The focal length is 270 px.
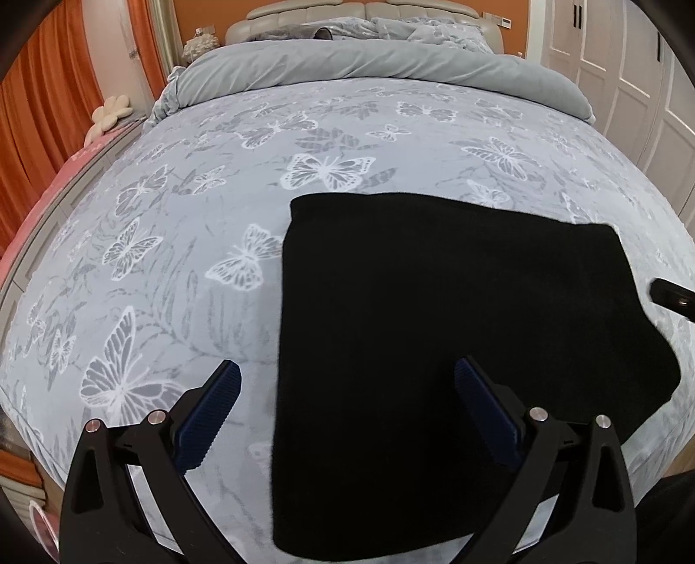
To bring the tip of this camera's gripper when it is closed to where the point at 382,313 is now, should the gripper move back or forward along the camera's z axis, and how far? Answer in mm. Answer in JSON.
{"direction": "forward", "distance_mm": 32}

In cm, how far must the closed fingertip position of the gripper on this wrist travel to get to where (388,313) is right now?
4.4

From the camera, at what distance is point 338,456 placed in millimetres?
119

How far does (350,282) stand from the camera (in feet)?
0.580

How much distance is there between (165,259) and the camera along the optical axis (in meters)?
0.235

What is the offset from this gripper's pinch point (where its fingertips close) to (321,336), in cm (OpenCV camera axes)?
(-1.5, -0.2, 2.8)

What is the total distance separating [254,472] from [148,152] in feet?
2.352

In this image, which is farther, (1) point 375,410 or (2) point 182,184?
(2) point 182,184

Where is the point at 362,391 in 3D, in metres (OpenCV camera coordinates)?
(0.009, 0.061, 0.138)

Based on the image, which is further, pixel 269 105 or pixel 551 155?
pixel 269 105

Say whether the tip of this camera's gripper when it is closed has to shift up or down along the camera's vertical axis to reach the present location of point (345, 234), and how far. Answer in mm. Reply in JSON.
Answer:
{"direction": "up", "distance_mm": 71}

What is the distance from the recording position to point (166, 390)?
15.5cm

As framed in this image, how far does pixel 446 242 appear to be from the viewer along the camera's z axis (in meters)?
0.188

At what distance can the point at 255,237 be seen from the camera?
0.240m

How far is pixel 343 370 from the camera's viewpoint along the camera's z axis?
5.75 inches

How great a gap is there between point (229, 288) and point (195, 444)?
0.156 metres

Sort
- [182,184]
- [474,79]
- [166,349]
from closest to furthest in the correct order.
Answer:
[166,349] → [182,184] → [474,79]

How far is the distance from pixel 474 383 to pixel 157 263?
29.4 centimetres

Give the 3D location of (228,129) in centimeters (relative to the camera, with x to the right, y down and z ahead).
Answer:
(-24.4, -31.7, 45.1)

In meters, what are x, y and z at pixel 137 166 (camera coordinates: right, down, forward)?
(-0.479, -0.265, 0.430)

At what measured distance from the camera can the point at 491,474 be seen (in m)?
0.103

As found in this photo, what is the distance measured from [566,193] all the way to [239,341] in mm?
434

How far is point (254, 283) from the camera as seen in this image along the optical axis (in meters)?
0.209

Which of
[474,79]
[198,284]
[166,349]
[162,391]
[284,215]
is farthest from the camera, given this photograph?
[474,79]

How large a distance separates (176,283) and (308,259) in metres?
0.135

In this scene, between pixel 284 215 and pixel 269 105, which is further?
pixel 269 105

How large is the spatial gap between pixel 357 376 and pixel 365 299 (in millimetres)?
49
